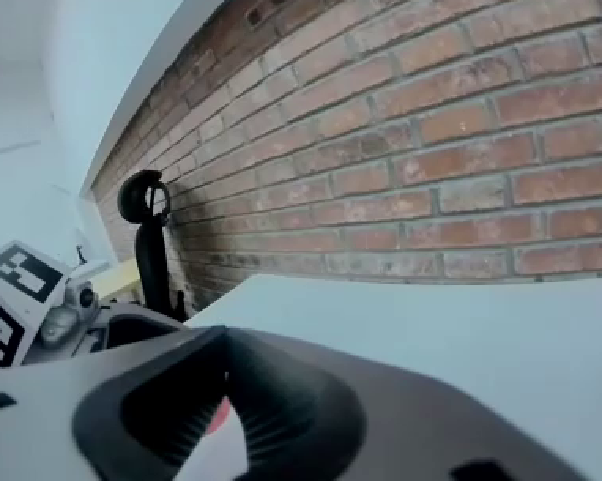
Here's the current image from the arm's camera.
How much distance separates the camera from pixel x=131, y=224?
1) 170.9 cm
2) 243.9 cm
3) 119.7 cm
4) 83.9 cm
3) 119.7 cm
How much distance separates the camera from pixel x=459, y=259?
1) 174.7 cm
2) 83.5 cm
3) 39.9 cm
3) 39.9 cm
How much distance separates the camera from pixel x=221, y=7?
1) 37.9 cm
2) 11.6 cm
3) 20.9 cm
1) 37.9 cm
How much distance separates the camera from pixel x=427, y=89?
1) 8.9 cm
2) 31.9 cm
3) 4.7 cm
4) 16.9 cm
2) 31.9 cm
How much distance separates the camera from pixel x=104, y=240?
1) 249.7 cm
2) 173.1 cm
2) 173.1 cm
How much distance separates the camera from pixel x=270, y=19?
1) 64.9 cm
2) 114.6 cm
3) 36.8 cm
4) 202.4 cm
3) 36.8 cm
